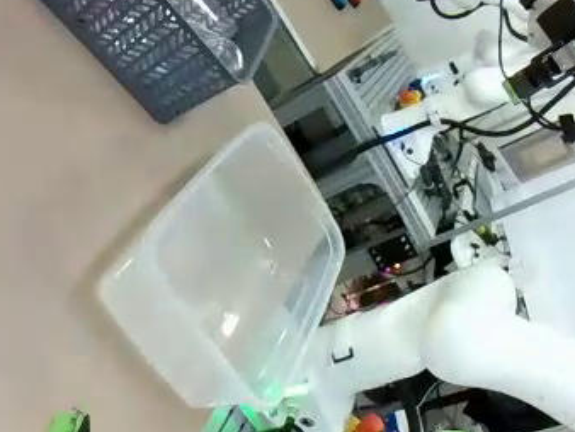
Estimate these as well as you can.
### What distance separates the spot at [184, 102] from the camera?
716 mm

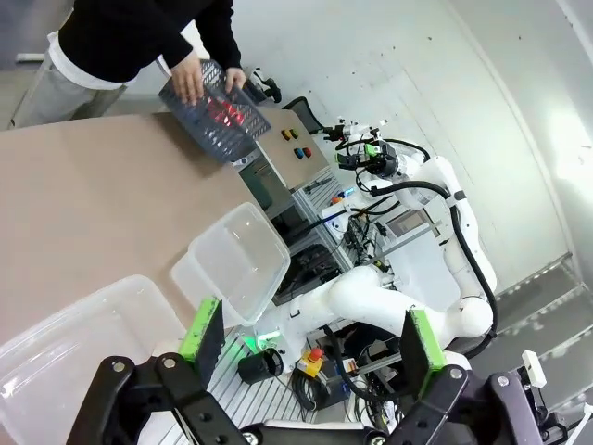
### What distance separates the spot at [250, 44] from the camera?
3297 mm

